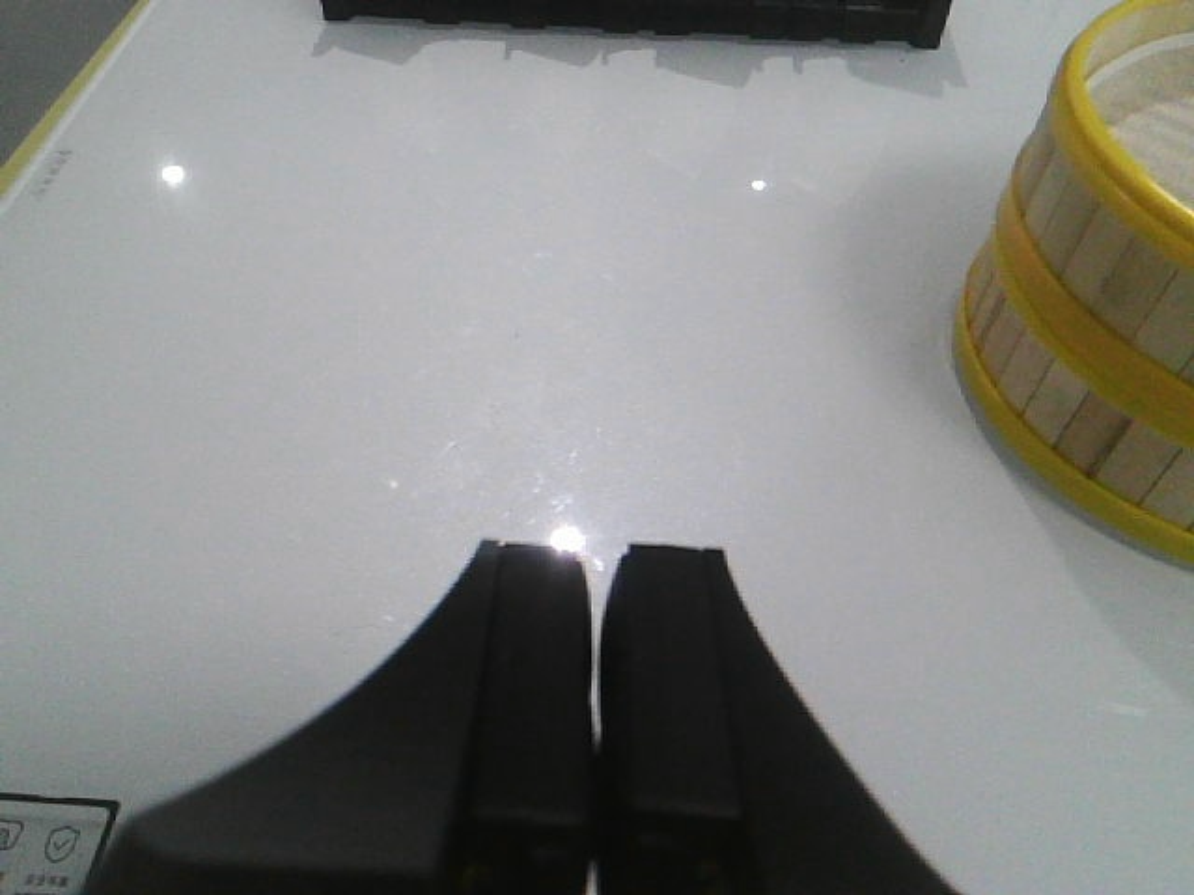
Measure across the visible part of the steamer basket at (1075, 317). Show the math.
Real size ≈ 17.7 cm
Edges: (1074, 41), (1074, 502)
Size in pixels = 502 − 41 = 461 px
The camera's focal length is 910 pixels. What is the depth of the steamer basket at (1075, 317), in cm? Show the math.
Depth = focal length × real size / size in pixels = 910 × 17.7 / 461 = 34.9 cm
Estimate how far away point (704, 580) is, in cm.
10.6
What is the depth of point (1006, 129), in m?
0.536
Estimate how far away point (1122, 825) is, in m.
0.290
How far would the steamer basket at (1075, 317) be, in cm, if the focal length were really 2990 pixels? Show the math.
Depth = focal length × real size / size in pixels = 2990 × 17.7 / 461 = 114.8 cm
